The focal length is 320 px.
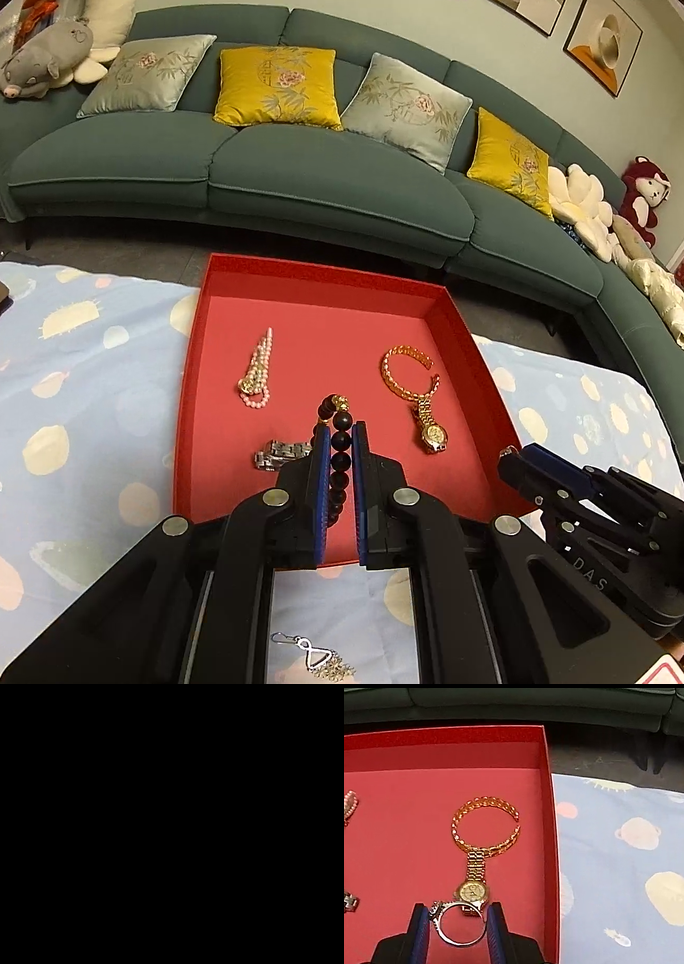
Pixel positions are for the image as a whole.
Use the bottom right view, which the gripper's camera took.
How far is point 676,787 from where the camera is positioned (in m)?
0.892

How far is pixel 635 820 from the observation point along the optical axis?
265mm

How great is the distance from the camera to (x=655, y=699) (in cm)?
70.0

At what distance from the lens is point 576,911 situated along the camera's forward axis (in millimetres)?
210

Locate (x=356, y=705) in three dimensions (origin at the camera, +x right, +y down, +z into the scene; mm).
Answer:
(-441, -356, 784)

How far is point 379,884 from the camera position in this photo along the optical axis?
0.730 ft

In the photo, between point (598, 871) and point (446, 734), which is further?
point (446, 734)

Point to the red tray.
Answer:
[551, 856]

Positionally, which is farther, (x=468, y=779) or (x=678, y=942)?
(x=468, y=779)

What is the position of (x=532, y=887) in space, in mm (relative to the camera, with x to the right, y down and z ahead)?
(14, 43, 223)

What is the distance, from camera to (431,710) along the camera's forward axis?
827mm

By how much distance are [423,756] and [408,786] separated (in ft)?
0.116

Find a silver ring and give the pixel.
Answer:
(458, 925)

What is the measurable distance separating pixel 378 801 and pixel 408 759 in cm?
5.4

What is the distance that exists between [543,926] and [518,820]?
3.81 inches

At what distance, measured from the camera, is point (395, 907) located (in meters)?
0.210

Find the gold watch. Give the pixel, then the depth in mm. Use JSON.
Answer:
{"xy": [477, 858], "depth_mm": 225}

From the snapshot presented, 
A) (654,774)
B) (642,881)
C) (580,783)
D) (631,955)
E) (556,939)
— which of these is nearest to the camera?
(556,939)

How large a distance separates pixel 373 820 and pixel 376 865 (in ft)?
0.172

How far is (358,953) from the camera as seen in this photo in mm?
183
